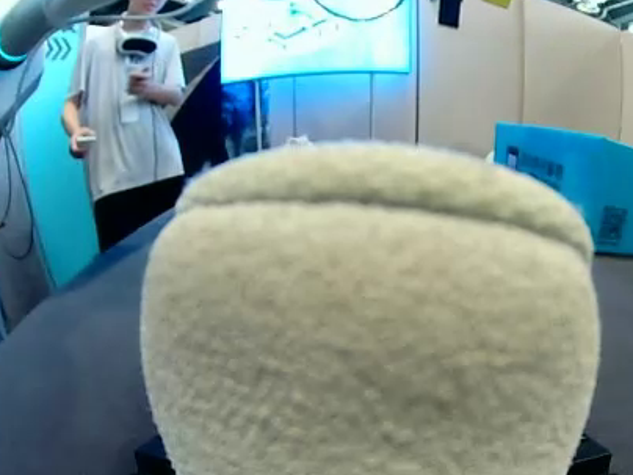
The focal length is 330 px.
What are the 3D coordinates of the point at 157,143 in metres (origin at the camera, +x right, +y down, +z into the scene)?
(-0.608, -0.374, 1.121)

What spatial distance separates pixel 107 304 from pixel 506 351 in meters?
0.33

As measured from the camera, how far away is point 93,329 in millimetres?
231

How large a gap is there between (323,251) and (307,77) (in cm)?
208.1

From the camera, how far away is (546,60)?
1462 mm

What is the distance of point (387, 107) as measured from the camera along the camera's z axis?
184.2 cm

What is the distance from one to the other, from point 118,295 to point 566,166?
538mm

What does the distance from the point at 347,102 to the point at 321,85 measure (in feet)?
0.62

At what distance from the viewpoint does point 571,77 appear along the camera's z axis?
4.734ft

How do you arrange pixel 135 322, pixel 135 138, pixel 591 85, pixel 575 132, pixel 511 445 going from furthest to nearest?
pixel 591 85 → pixel 135 138 → pixel 575 132 → pixel 135 322 → pixel 511 445

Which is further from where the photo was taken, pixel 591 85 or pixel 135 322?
pixel 591 85

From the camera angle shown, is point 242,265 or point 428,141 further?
point 428,141

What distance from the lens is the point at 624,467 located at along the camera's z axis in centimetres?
7.0

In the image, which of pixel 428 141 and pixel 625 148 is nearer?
pixel 625 148

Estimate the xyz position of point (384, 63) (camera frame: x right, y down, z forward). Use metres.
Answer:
(0.319, -0.960, 1.597)

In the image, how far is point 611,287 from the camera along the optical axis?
21.7 cm

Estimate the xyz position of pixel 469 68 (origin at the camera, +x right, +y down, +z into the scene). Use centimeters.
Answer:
(83.2, -105.4, 163.5)

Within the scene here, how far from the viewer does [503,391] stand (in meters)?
0.04

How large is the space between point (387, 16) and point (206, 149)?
4.294 feet

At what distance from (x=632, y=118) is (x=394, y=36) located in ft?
5.30

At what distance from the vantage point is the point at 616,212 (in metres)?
0.27

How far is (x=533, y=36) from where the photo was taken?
4.700 feet

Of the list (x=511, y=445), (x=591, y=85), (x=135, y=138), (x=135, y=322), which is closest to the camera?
(x=511, y=445)
